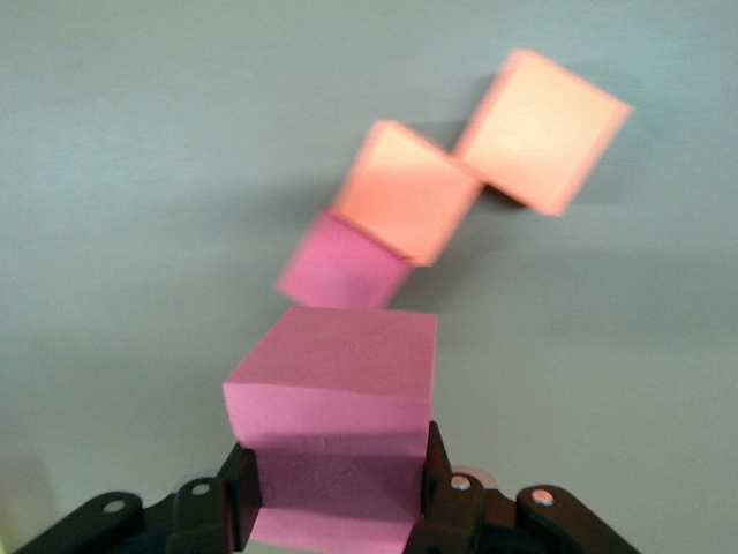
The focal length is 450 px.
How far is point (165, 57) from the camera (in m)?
0.31
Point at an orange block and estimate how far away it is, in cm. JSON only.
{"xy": [542, 127], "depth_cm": 22.4}
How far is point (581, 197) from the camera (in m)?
0.28
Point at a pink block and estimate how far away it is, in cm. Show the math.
Location: (329, 398)
Edges: (232, 426), (427, 434)
Size in pixels = sqrt((427 - 232)^2 + (434 - 426)^2) = 195 px
True size ≈ 5.7 cm
Distance = focal length * true size / size in pixels = 450 * 5.7 / 195 = 13.2 cm
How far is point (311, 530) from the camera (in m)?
0.14
